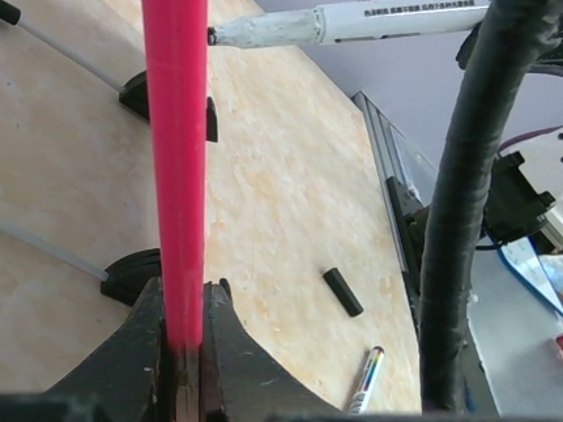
From the camera, how far is the marker at <354, 21> in centimeters? Answer in JSON.
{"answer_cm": 15.6}

Relative to the camera, is the point at <354, 119> farther off than the point at <514, 94>? Answer in JSON.
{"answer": true}

What's the distance to the point at <128, 327> from the camera position in centimeters? Answer in JSON.
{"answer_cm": 11.3}

quick q: the point at <444, 264> under 5 centimeters from the cam? Answer in JSON.
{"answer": false}

Quick sanity check: the point at <369, 84> more than 160 centimeters out from the camera? Answer in JSON.
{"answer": false}

Which object lies further away from the lens, the point at <541, 4> or the point at <331, 250>? Answer in JSON.
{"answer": "point at <331, 250>"}

Between the point at <128, 327> and the marker at <354, 21>, what's the distance in centimeters? Answer in JSON.
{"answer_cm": 9.9}

